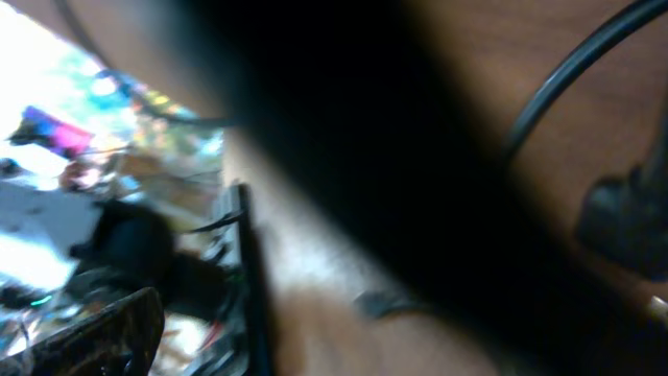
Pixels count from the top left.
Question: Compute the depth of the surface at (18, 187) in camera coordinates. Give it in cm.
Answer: 25.0 cm.

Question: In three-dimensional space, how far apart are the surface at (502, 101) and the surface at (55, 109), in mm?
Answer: 2311 mm.

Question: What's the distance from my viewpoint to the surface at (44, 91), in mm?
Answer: 1788 mm.

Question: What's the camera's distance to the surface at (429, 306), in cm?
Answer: 22.1 cm.

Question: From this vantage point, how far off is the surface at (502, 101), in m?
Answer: 0.249 m.

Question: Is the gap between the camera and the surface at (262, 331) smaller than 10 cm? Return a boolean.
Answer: False

